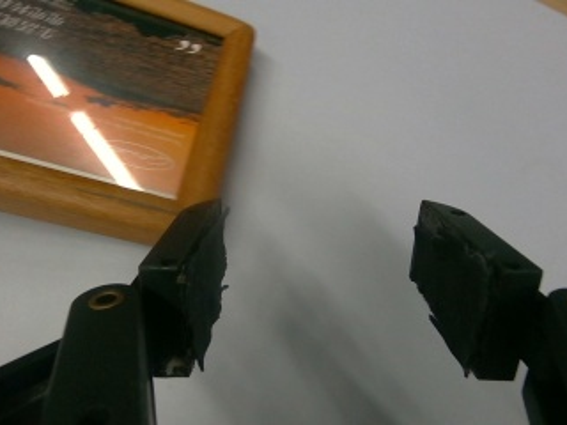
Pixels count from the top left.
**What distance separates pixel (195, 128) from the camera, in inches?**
Roughly 6.3 in.

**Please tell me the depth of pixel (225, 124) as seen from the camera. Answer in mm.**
Roughly 164 mm.

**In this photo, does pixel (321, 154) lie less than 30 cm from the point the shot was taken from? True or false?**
True.

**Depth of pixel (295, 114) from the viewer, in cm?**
Roughly 19.5 cm.

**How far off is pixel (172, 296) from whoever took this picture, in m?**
Roughly 0.069 m.

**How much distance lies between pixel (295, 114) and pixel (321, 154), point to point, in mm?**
Roughly 28 mm.

